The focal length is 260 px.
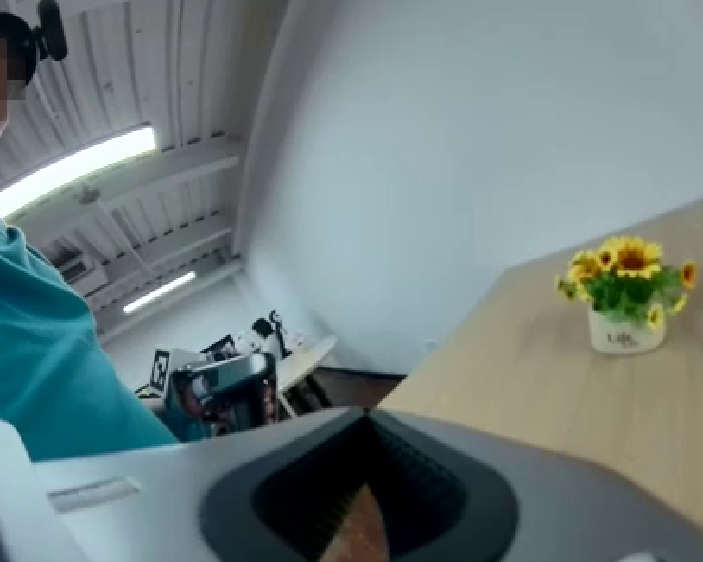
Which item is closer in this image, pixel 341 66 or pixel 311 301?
pixel 341 66

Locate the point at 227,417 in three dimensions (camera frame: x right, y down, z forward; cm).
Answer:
(-15.4, 16.6, 28.1)

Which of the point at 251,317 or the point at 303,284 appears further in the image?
the point at 251,317

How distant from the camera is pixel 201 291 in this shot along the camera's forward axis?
4599 mm

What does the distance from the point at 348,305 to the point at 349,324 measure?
0.797 ft

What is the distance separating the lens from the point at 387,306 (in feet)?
6.23

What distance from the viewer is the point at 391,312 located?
1.89m

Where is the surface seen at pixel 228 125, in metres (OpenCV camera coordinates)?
(-1.193, -1.505, 2.200)

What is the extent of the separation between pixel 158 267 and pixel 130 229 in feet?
4.67

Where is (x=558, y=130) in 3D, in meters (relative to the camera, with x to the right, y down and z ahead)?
(0.704, -0.525, 0.674)

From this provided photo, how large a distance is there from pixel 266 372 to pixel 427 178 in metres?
1.18

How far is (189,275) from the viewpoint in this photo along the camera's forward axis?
12.066 feet

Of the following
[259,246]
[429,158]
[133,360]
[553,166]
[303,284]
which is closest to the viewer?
[553,166]

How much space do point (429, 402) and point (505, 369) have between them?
0.584 feet

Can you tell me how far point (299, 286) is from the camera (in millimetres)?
2890

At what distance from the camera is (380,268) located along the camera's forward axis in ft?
5.75

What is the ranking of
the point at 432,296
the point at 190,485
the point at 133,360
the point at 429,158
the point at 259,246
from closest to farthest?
the point at 190,485 → the point at 429,158 → the point at 432,296 → the point at 259,246 → the point at 133,360

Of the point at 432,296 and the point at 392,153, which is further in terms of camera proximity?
the point at 432,296

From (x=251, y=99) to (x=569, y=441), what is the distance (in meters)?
2.56

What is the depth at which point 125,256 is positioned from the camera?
306.5 centimetres

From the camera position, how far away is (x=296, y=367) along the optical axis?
65.46 inches

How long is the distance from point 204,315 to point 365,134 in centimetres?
449.8

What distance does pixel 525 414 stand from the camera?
13.05 inches
